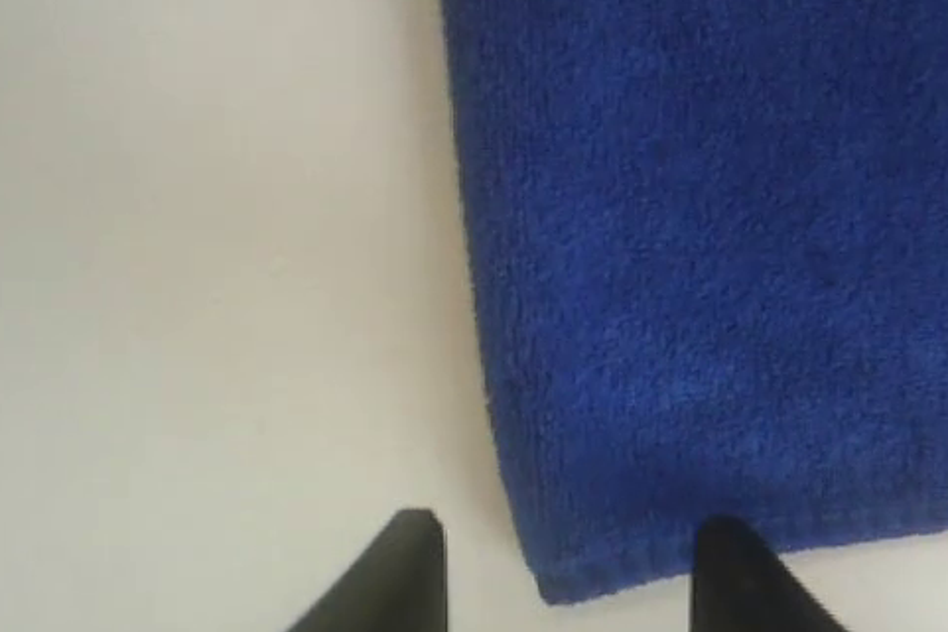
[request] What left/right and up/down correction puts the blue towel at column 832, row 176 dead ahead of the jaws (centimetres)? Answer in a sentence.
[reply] 4.3 centimeters to the right and 4.1 centimeters up should do it.
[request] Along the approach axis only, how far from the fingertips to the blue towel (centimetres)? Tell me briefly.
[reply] The blue towel: 5.2 centimeters.
